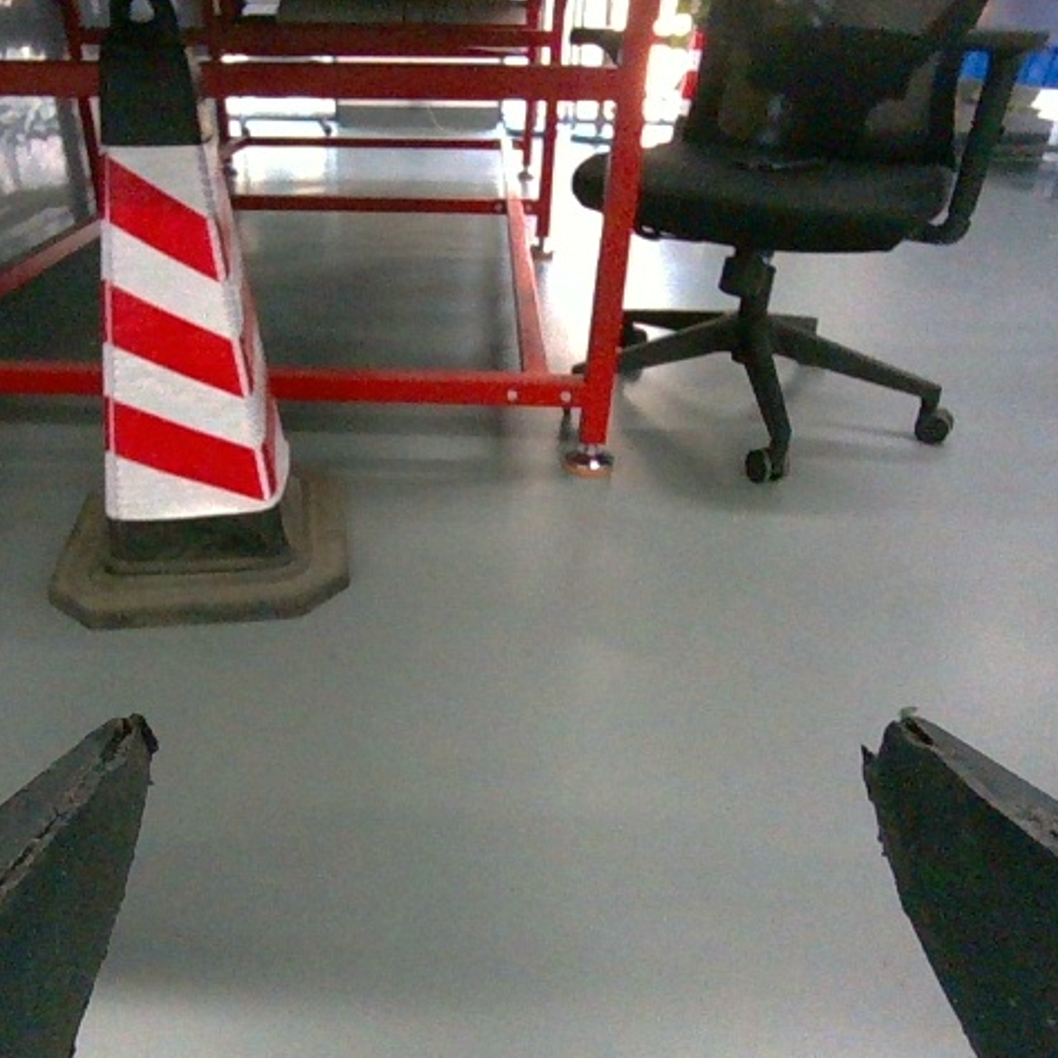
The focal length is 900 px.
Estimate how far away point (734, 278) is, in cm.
145.5
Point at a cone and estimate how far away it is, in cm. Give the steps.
Location: (202, 531)
Opposite edges: (200, 99), (200, 620)
Size in the image = 620 - 99 = 521 px
Physical size: about 58.0 cm
Distance = focal length * physical size / size in the image = 900 * 58.0 / 521 = 100.2 cm
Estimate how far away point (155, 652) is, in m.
1.036
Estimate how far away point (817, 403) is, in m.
1.662
